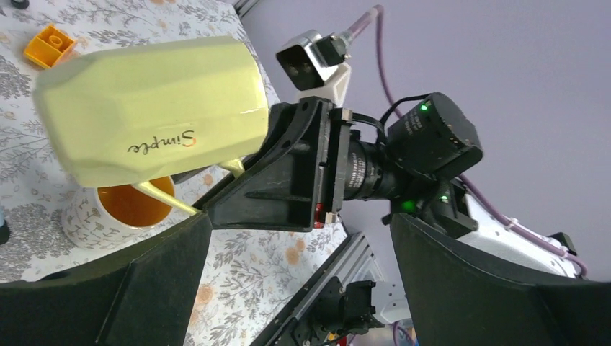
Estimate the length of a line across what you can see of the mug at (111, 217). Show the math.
True size ≈ 12.8 cm
Opposite edges: (61, 221), (169, 214)
Size in pixels = √((169 − 61)² + (221 − 214)²) = 108 px
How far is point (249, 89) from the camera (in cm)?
17.6
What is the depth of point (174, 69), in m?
0.16
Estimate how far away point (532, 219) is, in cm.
69.5
